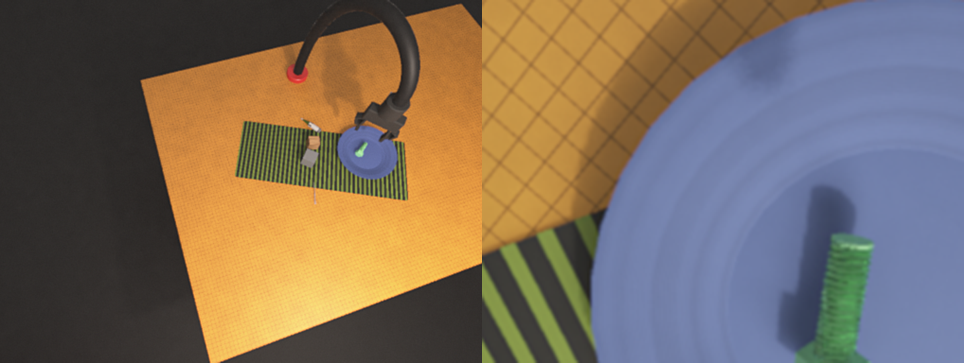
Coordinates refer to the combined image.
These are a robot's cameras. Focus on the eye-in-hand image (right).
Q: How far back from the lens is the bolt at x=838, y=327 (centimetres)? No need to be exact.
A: 19 centimetres
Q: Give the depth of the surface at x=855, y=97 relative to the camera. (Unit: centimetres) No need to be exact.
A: 19 centimetres
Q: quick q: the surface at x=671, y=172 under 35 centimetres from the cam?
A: yep
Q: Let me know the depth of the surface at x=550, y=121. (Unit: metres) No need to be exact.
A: 0.22 metres
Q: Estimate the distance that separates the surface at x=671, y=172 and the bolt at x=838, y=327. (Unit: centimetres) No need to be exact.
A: 8 centimetres
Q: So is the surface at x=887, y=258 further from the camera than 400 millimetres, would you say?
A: nope
